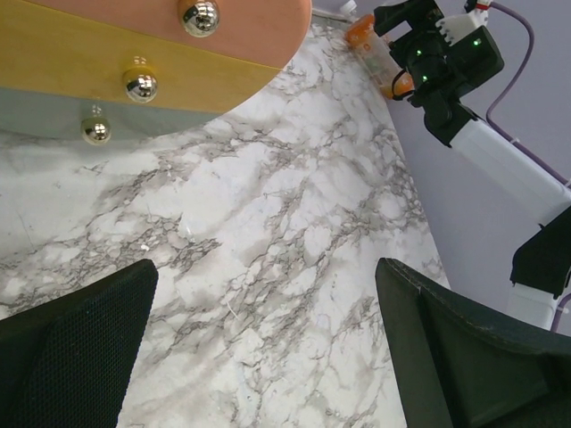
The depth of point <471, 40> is 22.4 in.
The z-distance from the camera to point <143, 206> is 15.2 in.
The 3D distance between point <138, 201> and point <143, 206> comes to 0.3 in.
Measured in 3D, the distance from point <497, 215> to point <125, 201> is 28.8 in.
